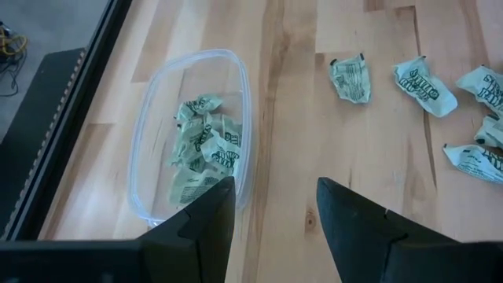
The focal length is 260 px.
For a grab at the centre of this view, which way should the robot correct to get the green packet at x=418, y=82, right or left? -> right
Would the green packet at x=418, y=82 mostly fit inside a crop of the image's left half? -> no
